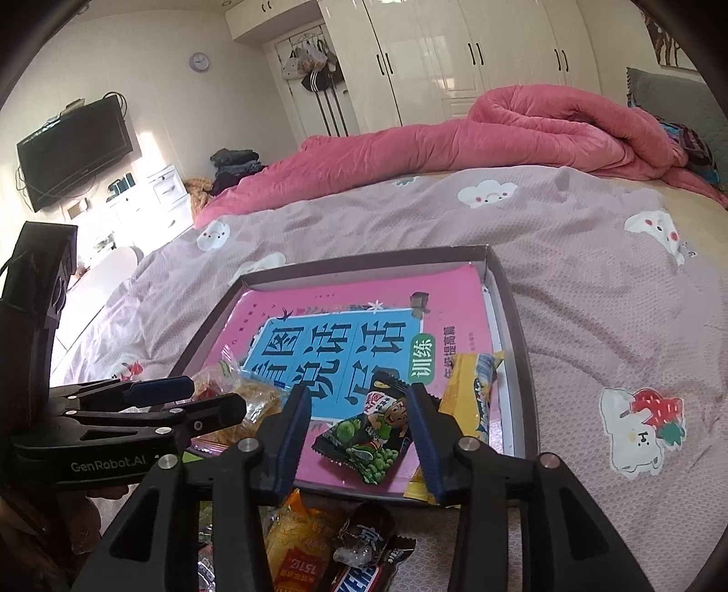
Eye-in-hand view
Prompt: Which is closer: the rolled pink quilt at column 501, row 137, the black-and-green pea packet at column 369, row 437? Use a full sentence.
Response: Between the rolled pink quilt at column 501, row 137 and the black-and-green pea packet at column 369, row 437, the lens is nearest to the black-and-green pea packet.

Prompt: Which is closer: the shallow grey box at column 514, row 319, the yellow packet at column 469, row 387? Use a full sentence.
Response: Between the shallow grey box at column 514, row 319 and the yellow packet at column 469, row 387, the lens is nearest to the yellow packet.

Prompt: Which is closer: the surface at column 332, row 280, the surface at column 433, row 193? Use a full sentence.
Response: Between the surface at column 332, row 280 and the surface at column 433, row 193, the lens is nearest to the surface at column 332, row 280.

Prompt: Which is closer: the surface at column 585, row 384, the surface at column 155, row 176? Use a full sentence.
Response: Between the surface at column 585, row 384 and the surface at column 155, row 176, the lens is nearest to the surface at column 585, row 384.

